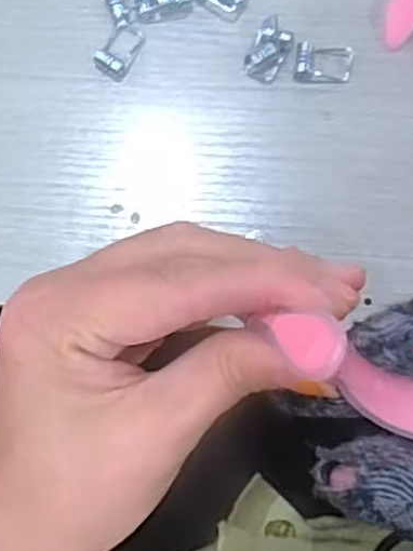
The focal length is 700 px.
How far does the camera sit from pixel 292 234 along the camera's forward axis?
28.8cm

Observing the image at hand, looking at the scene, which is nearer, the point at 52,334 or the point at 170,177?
the point at 52,334

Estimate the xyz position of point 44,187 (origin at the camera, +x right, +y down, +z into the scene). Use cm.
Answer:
(-6.9, -3.8, 29.2)

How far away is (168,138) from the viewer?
0.29m

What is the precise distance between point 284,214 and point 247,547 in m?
0.15

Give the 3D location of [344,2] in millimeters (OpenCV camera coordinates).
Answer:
(58, -116, 299)

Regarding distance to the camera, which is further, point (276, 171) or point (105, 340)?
point (276, 171)

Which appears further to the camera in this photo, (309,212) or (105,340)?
(309,212)

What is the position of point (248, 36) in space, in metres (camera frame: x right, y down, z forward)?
(0.017, -0.102, 0.297)

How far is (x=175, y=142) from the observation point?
0.29 m

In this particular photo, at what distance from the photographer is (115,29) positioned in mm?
297

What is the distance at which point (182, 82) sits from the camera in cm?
29.6

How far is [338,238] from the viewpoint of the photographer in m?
0.29

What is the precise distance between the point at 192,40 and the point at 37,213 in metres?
0.10

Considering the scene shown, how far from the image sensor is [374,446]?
0.17 metres

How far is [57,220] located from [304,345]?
148mm

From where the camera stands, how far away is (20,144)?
11.59 inches

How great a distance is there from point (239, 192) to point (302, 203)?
26mm

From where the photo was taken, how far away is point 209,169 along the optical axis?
0.29 metres

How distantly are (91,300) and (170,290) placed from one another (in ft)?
0.07

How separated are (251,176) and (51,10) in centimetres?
11.6
